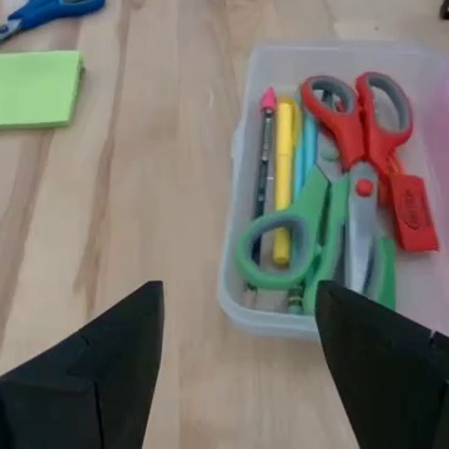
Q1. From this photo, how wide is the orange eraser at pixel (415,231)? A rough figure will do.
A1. 2 cm

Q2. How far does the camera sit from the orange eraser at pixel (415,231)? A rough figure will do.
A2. 22 cm

